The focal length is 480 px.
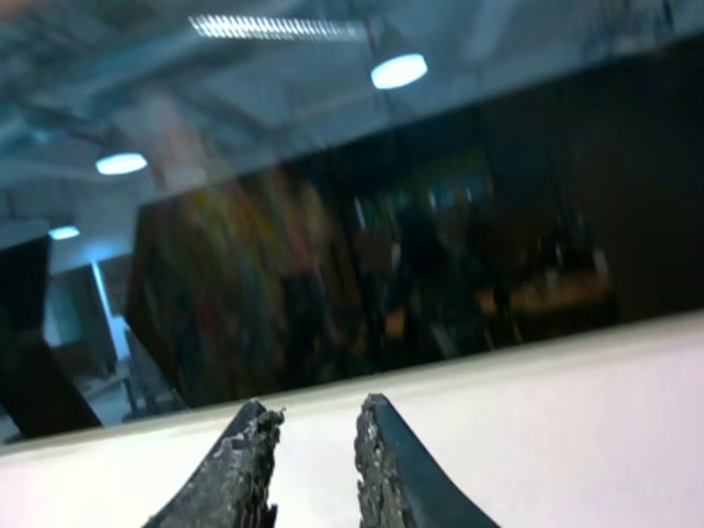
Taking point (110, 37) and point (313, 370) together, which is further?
point (110, 37)

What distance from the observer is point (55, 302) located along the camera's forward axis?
1085mm

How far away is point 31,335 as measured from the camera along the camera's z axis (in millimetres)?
1089

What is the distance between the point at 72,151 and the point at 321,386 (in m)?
0.82

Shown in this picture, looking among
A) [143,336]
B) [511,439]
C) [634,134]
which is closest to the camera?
[511,439]

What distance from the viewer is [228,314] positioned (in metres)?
1.04

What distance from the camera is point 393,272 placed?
1.03 m

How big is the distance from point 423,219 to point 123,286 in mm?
701

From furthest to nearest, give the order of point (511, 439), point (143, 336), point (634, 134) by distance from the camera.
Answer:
point (143, 336), point (634, 134), point (511, 439)

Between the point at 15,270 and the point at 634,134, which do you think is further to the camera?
the point at 15,270

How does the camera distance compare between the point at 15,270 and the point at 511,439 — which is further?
the point at 15,270

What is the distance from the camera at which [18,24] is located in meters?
1.07

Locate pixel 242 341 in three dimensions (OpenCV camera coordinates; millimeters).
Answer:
(-243, 170, 1035)

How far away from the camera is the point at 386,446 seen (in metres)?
0.08

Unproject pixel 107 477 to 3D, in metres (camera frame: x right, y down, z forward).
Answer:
(-0.516, 0.453, 0.956)

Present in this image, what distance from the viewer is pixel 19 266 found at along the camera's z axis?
109.6 cm

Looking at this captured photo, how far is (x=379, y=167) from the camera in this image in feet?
3.42

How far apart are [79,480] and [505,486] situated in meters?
0.86

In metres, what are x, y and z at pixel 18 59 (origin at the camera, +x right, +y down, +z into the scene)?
(-0.829, -0.510, 1.094)

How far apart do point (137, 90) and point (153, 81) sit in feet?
0.15

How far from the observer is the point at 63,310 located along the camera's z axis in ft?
3.55

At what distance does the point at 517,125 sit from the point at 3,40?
1224 mm

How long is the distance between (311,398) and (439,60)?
74.0 centimetres
